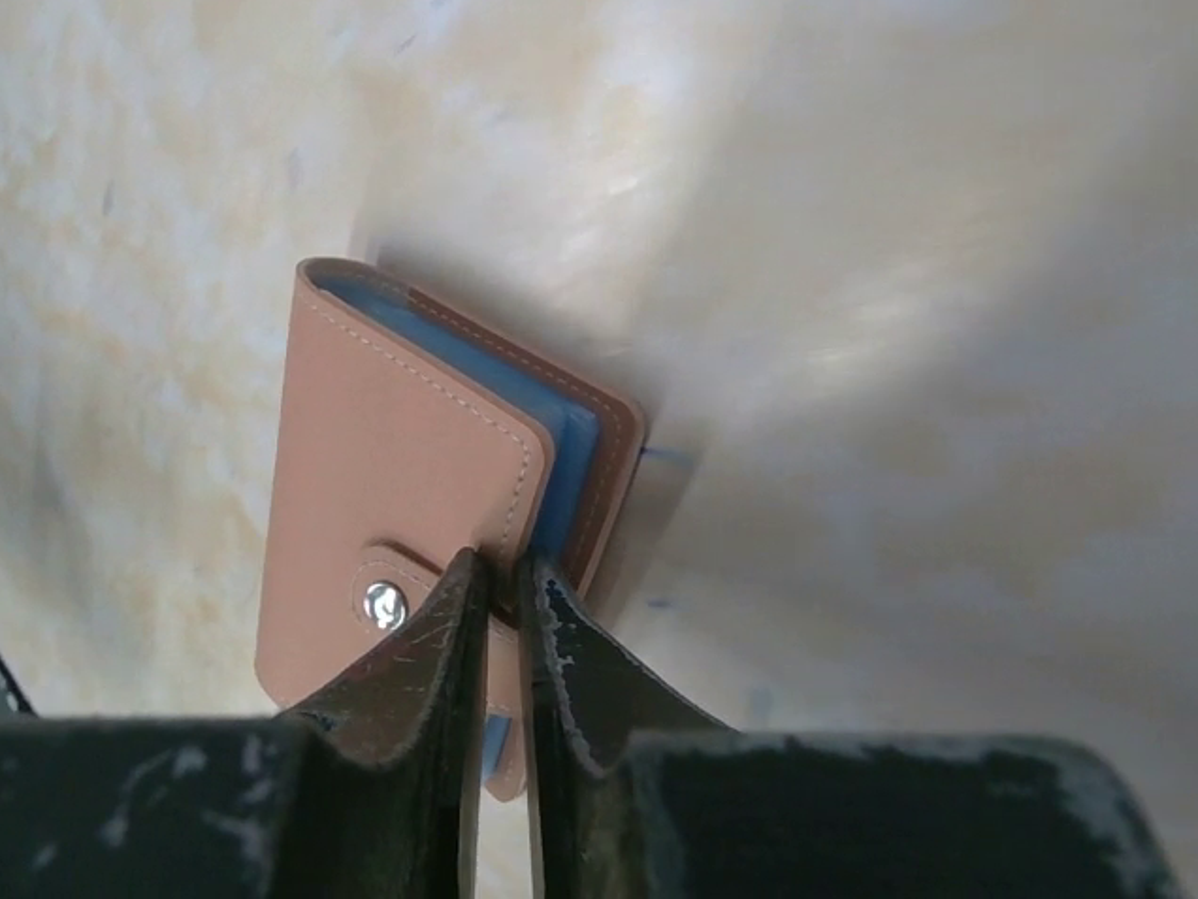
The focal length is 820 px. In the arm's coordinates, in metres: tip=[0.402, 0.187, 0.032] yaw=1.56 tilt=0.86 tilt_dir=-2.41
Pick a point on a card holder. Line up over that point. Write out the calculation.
Card holder: at (458, 447)
Spot straight below the gripper: (557, 539)
Offset right in the picture ≈ -0.005 m
Offset up in the picture ≈ 0.022 m
Picture right, in the arm's axes = (cos(yaw), sin(yaw)) = (cos(1.56), sin(1.56)) = (0.011, 1.000)
Picture up, in the arm's axes = (-sin(yaw), cos(yaw)) = (-1.000, 0.011)
Move = offset right × picture right + offset up × picture up = -0.005 × (0.011, 1.000) + 0.022 × (-1.000, 0.011) = (-0.022, -0.005) m
New position = tip + move = (0.402, 0.187) + (-0.022, -0.005) = (0.380, 0.182) m
Distance to move = √((-0.022)² + (-0.005)²) = 0.023 m
Lined up to begin with (within 0.02 m)? 0.023 ≥ 0.02, so no
